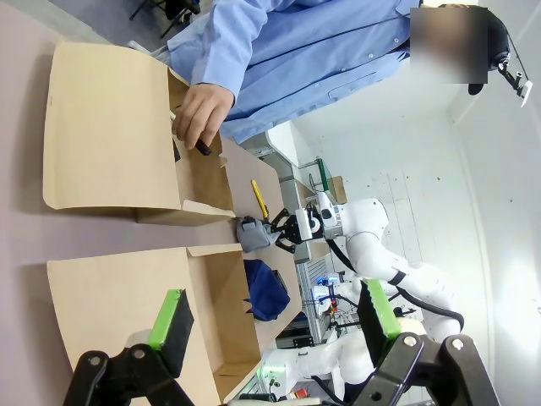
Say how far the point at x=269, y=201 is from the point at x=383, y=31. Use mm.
677
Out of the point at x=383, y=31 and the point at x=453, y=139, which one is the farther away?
point at x=453, y=139
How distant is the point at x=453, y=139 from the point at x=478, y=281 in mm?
1818
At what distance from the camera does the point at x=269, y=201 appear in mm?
1089
